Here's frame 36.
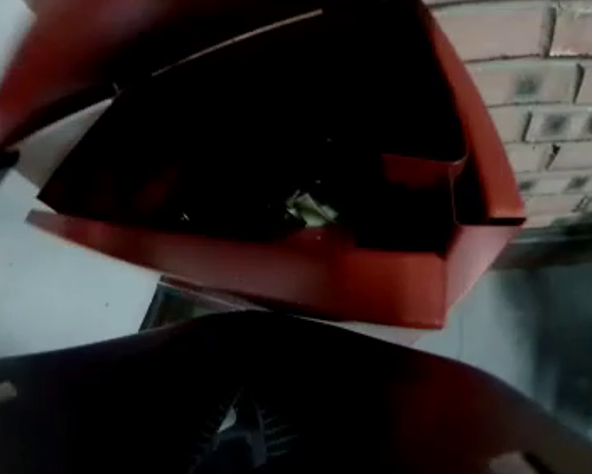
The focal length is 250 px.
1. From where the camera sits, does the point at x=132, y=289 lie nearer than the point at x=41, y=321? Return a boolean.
false
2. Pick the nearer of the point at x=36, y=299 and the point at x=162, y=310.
the point at x=36, y=299
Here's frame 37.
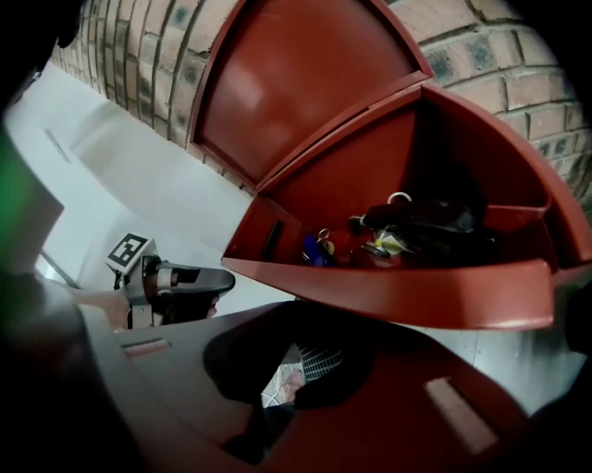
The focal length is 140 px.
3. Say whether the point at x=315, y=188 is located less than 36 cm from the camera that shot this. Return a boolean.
true
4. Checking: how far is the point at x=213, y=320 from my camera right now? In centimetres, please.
approximately 6.3 cm
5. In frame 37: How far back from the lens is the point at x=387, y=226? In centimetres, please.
approximately 12.2 cm
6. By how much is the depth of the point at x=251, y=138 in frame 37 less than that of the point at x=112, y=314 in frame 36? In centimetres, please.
29.8 cm
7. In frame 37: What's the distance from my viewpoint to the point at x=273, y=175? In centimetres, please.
approximately 26.0 cm
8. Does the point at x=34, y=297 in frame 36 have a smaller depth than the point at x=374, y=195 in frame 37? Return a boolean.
false
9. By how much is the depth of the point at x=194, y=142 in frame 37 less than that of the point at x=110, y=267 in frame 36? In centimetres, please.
26.1 cm
